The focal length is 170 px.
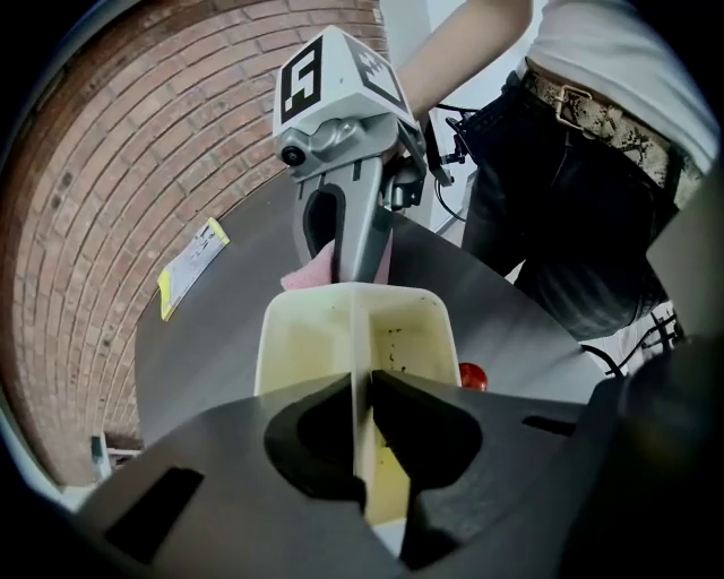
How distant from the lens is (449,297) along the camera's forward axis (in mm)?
182

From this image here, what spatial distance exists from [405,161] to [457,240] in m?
1.215

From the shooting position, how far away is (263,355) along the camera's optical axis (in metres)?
0.096

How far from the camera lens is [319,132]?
9.4 centimetres

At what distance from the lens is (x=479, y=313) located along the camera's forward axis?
0.167 meters

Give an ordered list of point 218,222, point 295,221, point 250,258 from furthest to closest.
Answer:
point 218,222 → point 250,258 → point 295,221

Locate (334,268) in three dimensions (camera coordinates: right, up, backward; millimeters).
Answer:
(-21, 13, -118)

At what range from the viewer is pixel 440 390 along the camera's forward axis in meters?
0.065

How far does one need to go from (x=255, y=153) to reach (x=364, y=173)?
528 millimetres

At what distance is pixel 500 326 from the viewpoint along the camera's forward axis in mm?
155

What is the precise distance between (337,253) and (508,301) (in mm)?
197

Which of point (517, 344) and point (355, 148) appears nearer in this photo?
point (355, 148)

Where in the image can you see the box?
(301, 338)

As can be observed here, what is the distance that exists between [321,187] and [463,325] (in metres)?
0.188

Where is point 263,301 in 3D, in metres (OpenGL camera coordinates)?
(-0.152, -0.022, -0.234)

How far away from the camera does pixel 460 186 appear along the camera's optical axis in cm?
108.0

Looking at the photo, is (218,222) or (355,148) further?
(218,222)

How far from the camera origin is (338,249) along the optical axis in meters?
0.114
